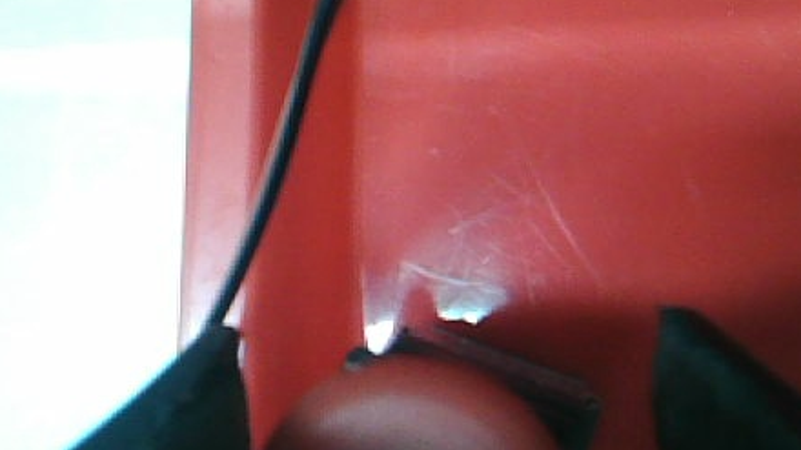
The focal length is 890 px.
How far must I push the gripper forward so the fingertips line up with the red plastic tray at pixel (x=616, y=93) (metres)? 0.069 m
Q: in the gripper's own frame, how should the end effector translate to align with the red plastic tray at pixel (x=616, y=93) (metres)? right: 0.031 m; up: 0.018 m
